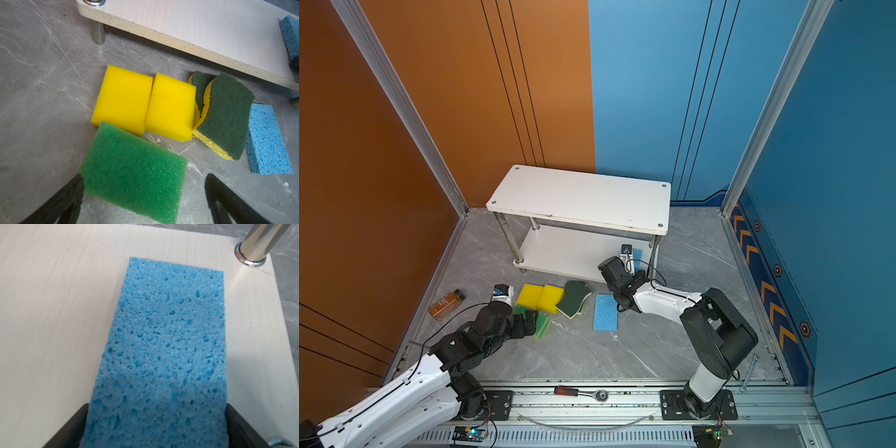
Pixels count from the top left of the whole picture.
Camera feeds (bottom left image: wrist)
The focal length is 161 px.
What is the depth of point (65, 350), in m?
0.113
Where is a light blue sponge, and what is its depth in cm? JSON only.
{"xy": [166, 343], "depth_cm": 10.3}
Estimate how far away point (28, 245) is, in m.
0.149
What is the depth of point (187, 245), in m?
0.159
